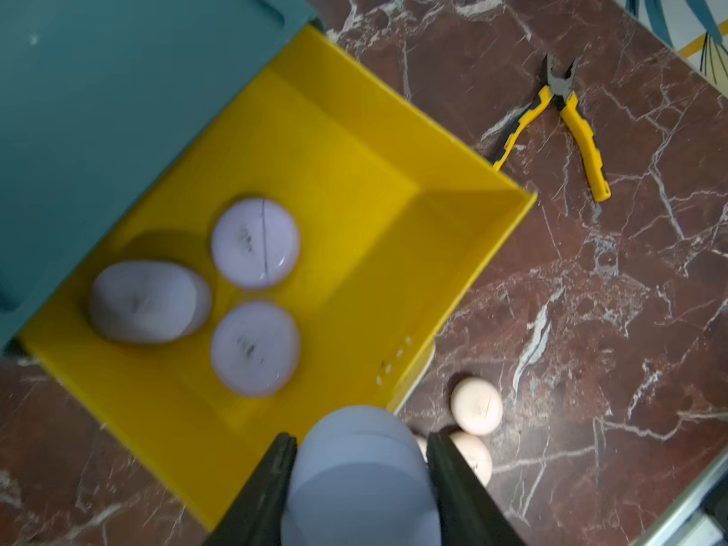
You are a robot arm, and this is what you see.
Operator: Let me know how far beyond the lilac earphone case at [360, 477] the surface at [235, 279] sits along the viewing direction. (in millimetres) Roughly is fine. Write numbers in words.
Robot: ninety-eight millimetres
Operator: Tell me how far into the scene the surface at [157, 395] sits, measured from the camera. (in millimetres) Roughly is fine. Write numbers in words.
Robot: one hundred fifty-four millimetres
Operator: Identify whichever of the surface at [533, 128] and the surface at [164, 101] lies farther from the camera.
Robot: the surface at [533, 128]
